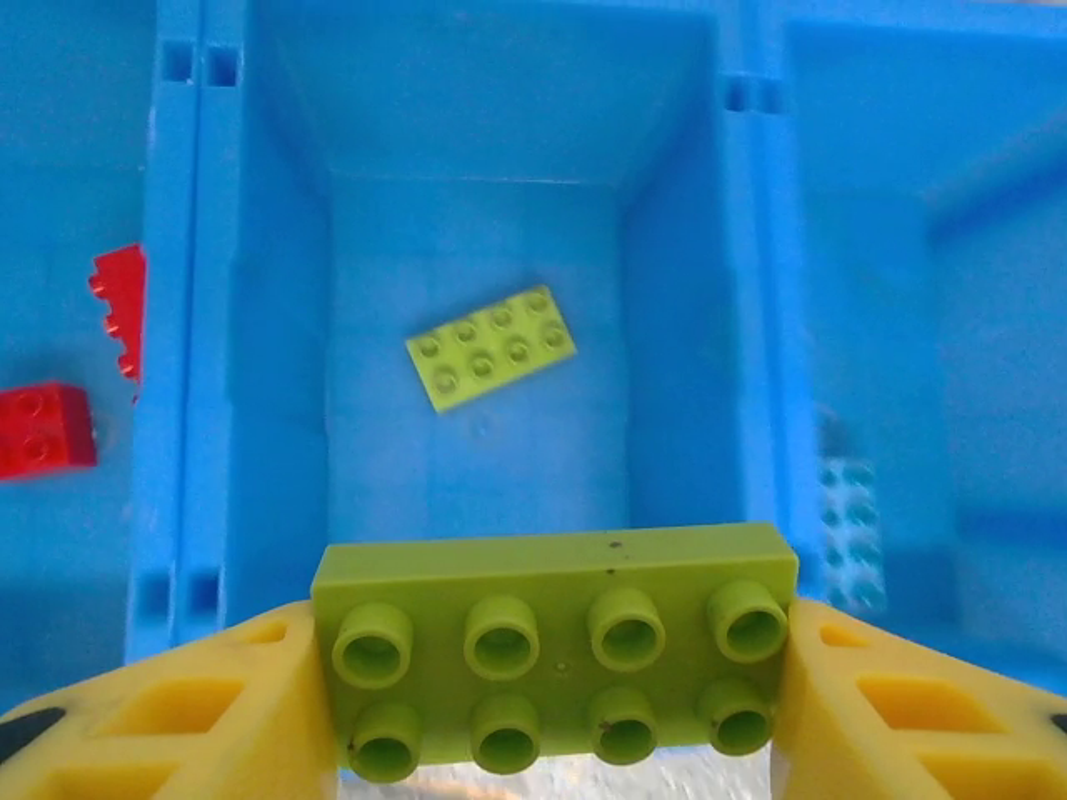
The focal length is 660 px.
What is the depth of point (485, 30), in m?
0.194
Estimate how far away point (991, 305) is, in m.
0.277
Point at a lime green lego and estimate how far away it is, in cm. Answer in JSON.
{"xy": [502, 654], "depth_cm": 8.2}
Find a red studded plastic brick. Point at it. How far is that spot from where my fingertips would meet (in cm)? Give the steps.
Where the fingertips would meet: at (550, 647), depth ≈ 9.3 cm
Red studded plastic brick: at (45, 424), depth ≈ 23.6 cm
Forward = object depth - fingertip depth = 23.6 - 9.3 = 14.3 cm
Right of the fingertips ≈ -18.3 cm
Down from the fingertips ≈ -2.7 cm
Total distance = √(forward² + right² + down²) = √(14.3² + (-18.3)² + (-2.7)²) = 23.4 cm
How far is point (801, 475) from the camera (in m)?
0.177
